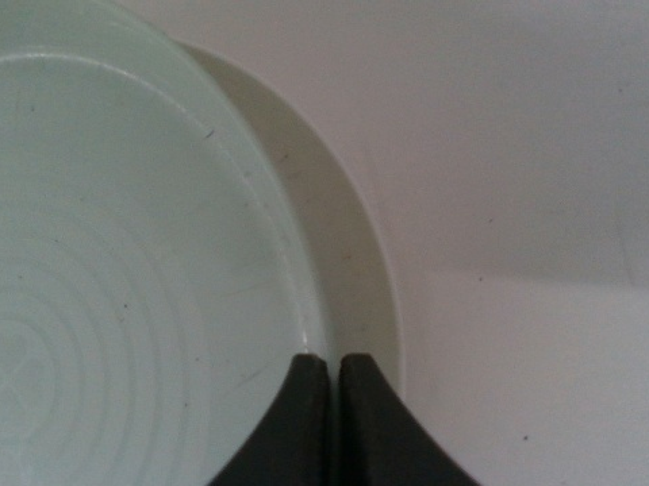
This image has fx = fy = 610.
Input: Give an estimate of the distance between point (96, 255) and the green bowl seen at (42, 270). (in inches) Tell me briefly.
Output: Between point (96, 255) and the green bowl seen at (42, 270), the distance is 0.7 in.
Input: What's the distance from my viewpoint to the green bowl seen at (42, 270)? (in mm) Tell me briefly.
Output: The distance from the camera to the green bowl seen at (42, 270) is 163 mm.
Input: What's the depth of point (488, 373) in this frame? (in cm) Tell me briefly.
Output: From the lens, point (488, 373) is about 15.0 cm away.
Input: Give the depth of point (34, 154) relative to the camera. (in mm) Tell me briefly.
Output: From the lens, point (34, 154) is about 168 mm away.
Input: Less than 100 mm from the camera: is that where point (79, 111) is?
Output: no
